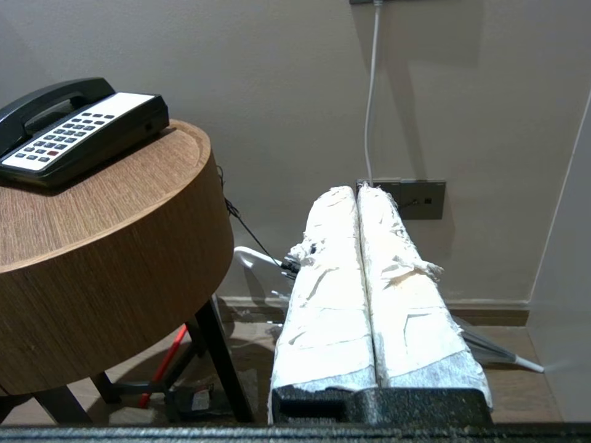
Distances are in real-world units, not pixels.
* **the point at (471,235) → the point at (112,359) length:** 71 centimeters
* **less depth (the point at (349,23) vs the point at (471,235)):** The point at (349,23)
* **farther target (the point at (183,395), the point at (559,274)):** The point at (183,395)
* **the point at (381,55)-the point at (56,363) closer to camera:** The point at (56,363)
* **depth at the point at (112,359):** 44 centimeters
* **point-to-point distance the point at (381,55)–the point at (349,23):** 7 centimeters
